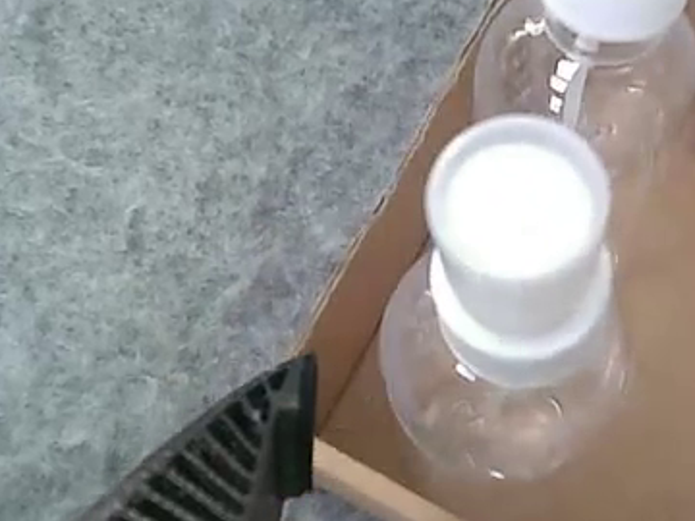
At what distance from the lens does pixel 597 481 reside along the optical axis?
0.776ft

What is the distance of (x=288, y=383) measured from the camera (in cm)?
12.5

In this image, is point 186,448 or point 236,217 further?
point 236,217

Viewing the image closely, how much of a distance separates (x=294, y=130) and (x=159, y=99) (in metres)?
0.05

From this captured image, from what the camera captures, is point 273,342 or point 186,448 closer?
point 186,448

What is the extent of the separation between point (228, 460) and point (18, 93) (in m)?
0.22

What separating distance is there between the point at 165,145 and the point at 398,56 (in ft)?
0.26

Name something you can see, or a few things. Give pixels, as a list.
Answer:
- capped bottle (518, 219)

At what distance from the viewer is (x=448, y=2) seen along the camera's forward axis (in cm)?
28.5

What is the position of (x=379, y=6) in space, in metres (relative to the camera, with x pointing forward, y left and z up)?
(0.288, -0.011, 0.084)

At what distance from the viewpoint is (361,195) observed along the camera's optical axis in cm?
26.2

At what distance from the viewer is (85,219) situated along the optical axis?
27.1 centimetres

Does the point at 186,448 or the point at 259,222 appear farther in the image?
the point at 259,222

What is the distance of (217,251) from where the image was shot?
26.1 centimetres

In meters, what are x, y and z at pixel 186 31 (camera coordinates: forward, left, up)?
(0.295, 0.054, 0.077)

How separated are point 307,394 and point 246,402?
1.0 cm

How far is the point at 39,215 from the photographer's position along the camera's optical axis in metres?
0.27

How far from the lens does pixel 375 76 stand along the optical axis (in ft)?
0.91
